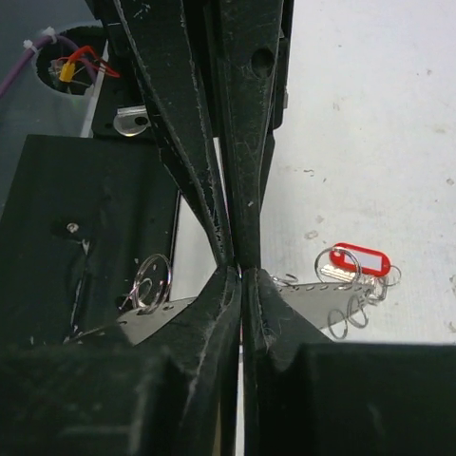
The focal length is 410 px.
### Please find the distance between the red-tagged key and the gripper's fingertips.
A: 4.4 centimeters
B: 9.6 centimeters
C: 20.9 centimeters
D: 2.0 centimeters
C

